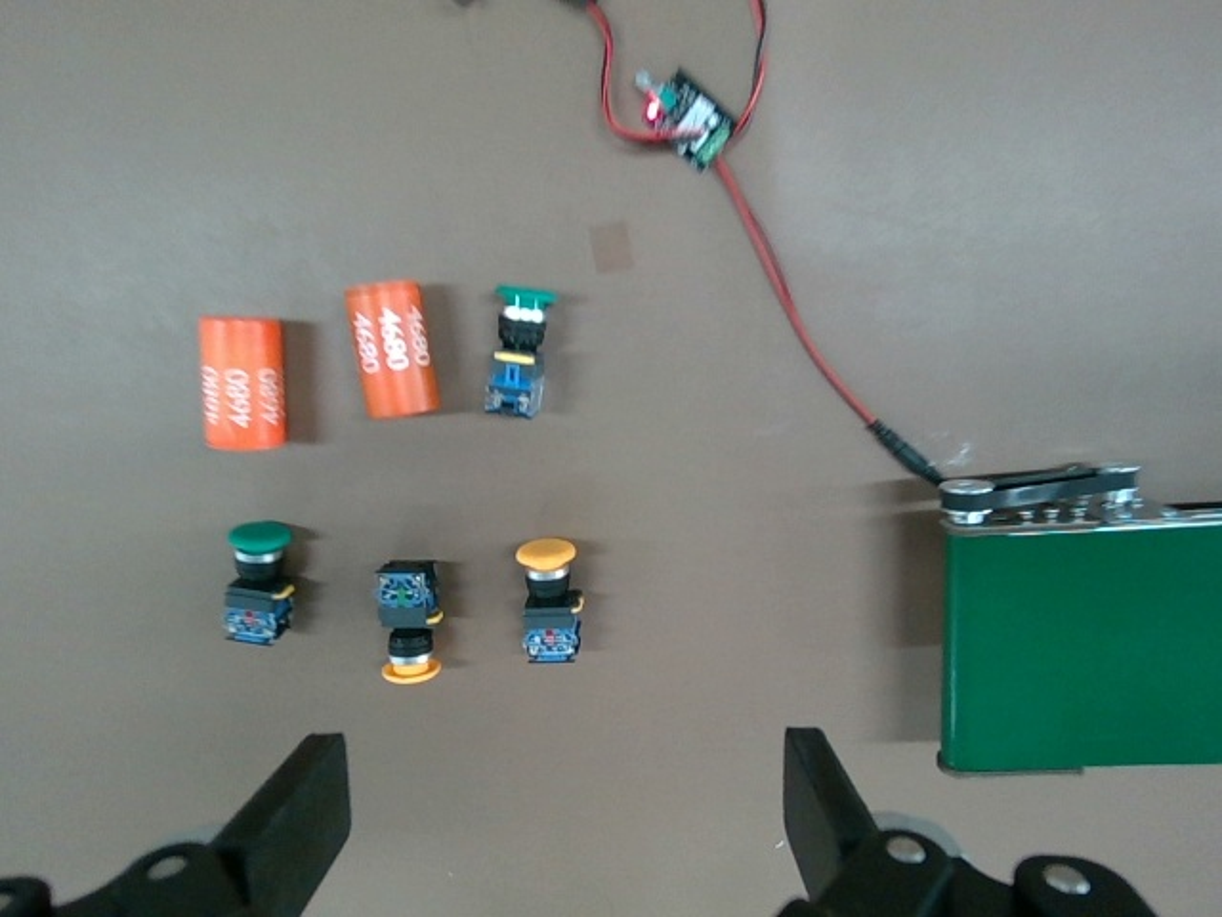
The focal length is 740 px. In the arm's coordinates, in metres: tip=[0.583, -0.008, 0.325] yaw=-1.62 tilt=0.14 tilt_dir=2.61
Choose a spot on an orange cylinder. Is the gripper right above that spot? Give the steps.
Orange cylinder: pixel (388, 325)
Going straight down, the gripper lands at: (633, 457)
Gap right in the image ≈ -0.144 m
Gap up in the image ≈ 0.089 m
Image right, in the arm's axes = (cos(yaw), sin(yaw)) = (cos(-1.62), sin(-1.62)) = (-0.049, -0.999)
Image up, in the arm's axes = (-sin(yaw), cos(yaw)) = (0.999, -0.049)
Move = gap right × image right + gap up × image up = -0.144 × (-0.049, -0.999) + 0.089 × (0.999, -0.049) = (0.096, 0.139) m
Target = tip + move = (0.583, -0.008) + (0.096, 0.139) = (0.679, 0.131) m
Distance to move = √(0.096² + 0.139²) = 0.169 m
Lined up (within 0.02 m)? 0.169 ≥ 0.02, so no
